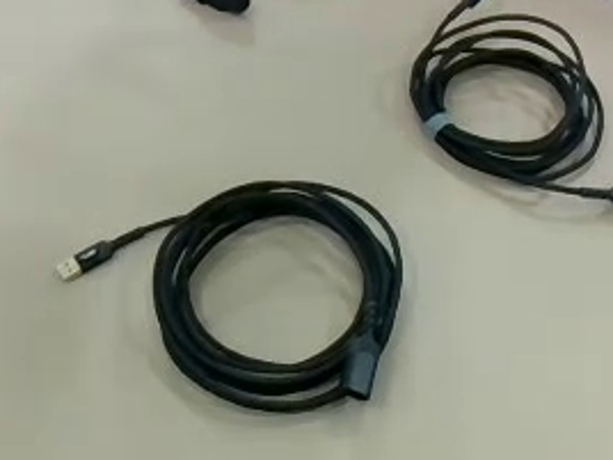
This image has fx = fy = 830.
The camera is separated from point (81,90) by 590 mm.
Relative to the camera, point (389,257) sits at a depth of 486 mm.
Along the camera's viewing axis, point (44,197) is 535 mm out.
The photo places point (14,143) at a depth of 565 mm.
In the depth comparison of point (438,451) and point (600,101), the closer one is point (438,451).
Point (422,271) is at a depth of 493 mm.
